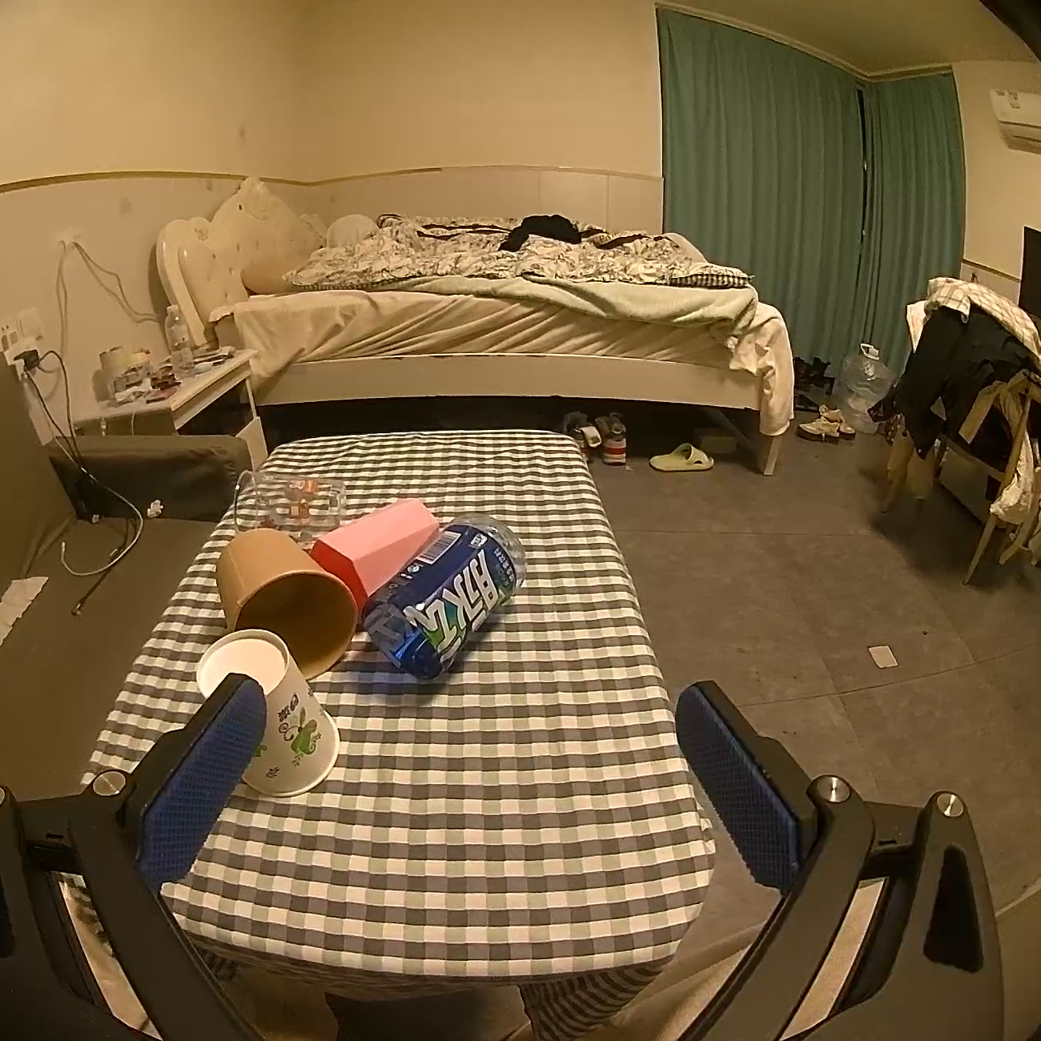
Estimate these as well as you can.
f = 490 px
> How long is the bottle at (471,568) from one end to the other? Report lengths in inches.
4.7 in.
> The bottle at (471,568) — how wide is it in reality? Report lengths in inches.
2.4 in.
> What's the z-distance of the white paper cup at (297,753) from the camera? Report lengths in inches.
9.4 in.
